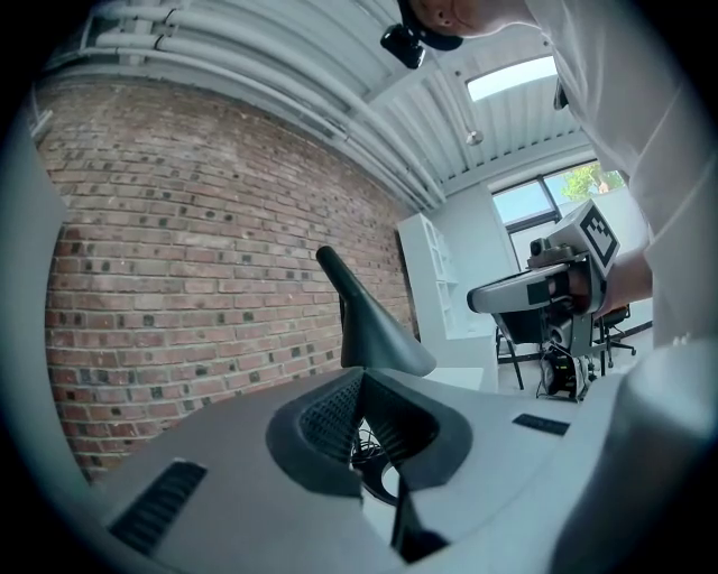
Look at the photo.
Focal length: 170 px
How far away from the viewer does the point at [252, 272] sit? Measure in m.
about 0.637 metres
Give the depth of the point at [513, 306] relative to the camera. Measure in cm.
about 12.7 centimetres
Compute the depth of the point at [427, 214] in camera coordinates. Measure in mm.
about 2620 millimetres
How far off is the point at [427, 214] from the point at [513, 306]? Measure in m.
about 2.933 metres
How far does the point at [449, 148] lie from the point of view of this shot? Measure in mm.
about 1725 millimetres
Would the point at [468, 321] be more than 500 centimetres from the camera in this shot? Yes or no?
no
